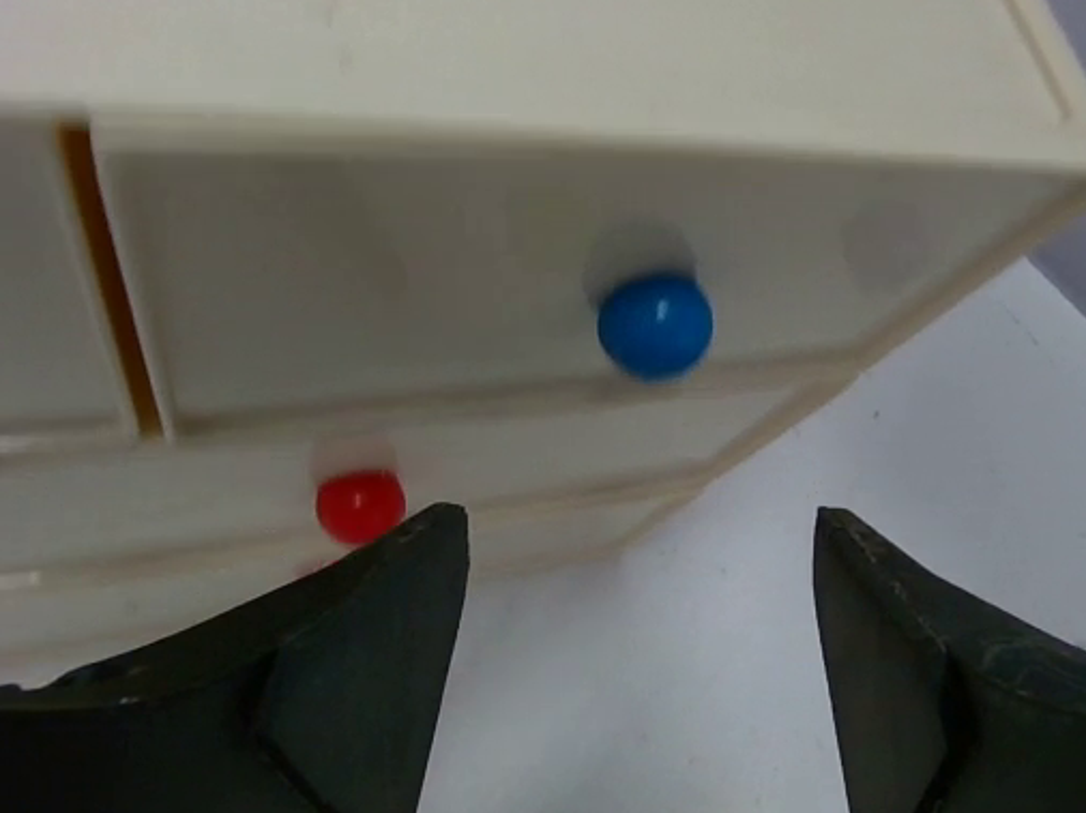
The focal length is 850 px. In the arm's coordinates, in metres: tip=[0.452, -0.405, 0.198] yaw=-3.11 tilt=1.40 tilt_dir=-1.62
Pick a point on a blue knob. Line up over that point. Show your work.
Blue knob: pixel (655, 316)
Going straight down, the gripper lands at: (444, 699)
Gap right in the image ~ -0.011 m (measured in the arm's xy plane; from this camera angle, the point appears right of the landing spot)
Gap up in the image ~ 0.018 m
Image right, in the arm's axes = (cos(yaw), sin(yaw)) = (cos(-3.11), sin(-3.11)) = (-1.000, -0.032)
Image up, in the arm's axes = (-sin(yaw), cos(yaw)) = (0.032, -1.000)
Move = gap right * image right + gap up * image up = -0.011 * (-1.000, -0.032) + 0.018 * (0.032, -1.000) = (0.012, -0.018) m
New position = tip + move = (0.452, -0.405) + (0.012, -0.018) = (0.464, -0.423) m
Distance to move = sqrt(0.012**2 + (-0.018)**2) = 0.022 m
Already lined up (within 0.02 m)? 0.022 >= 0.02, so no
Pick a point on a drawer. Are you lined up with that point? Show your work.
Drawer: pixel (327, 277)
Going straight down, the gripper lands at: (444, 699)
Gap right in the image ~ -0.057 m
Gap up in the image ~ 0.011 m
Image right, in the arm's axes = (cos(yaw), sin(yaw)) = (cos(-3.11), sin(-3.11)) = (-1.000, -0.032)
Image up, in the arm's axes = (-sin(yaw), cos(yaw)) = (0.032, -1.000)
Move = gap right * image right + gap up * image up = -0.057 * (-1.000, -0.032) + 0.011 * (0.032, -1.000) = (0.057, -0.009) m
New position = tip + move = (0.452, -0.405) + (0.057, -0.009) = (0.509, -0.414) m
Distance to move = sqrt(0.057**2 + (-0.009)**2) = 0.058 m
Lined up (within 0.02 m)? 0.058 >= 0.02, so no
